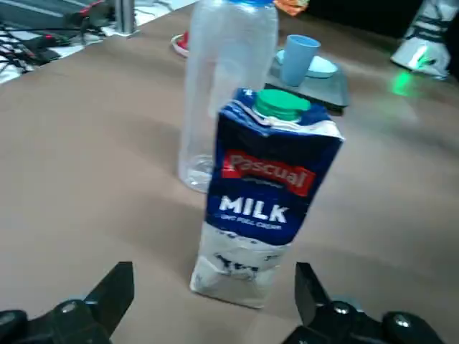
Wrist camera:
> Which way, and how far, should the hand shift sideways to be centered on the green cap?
Right by 3.8 cm
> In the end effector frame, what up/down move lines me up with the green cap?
Up by 9.3 cm
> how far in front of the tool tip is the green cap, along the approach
Approx. 3.6 cm
